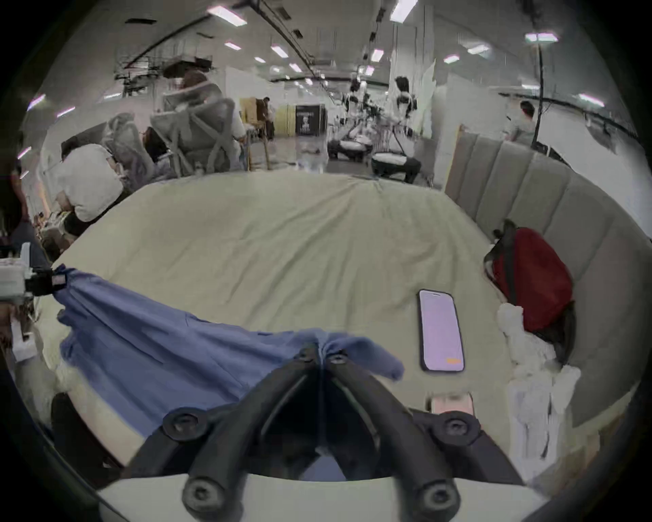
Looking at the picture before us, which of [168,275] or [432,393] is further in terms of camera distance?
[168,275]

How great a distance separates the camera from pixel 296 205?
24.28 inches

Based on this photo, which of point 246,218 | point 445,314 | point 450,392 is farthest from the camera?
point 246,218

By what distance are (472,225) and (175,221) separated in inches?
42.91

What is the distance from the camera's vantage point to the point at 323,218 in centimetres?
55.2

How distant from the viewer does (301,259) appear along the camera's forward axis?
412 mm

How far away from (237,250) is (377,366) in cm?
38.9

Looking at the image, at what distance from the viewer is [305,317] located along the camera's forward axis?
0.307 meters

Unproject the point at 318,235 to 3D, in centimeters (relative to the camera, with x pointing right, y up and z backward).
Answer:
(-2.0, 6.7, -48.8)

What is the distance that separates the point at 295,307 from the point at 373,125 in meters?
3.691

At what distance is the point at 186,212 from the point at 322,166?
105.69 inches

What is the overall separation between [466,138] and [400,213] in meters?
0.532

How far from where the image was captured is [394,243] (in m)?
0.477

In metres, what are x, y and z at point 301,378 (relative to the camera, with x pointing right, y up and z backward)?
(-0.011, -0.051, -0.074)

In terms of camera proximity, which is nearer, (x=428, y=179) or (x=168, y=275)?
(x=168, y=275)

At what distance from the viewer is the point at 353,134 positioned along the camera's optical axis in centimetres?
306.1

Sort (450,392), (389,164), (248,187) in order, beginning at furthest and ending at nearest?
(389,164), (248,187), (450,392)

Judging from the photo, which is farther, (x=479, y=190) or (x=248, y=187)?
(x=248, y=187)

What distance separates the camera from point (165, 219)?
0.548m

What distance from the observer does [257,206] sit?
60.2 centimetres

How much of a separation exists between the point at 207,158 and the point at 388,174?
7.540ft

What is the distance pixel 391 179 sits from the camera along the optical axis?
8.251ft

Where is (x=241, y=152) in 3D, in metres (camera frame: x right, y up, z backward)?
(-0.591, 0.760, -1.133)
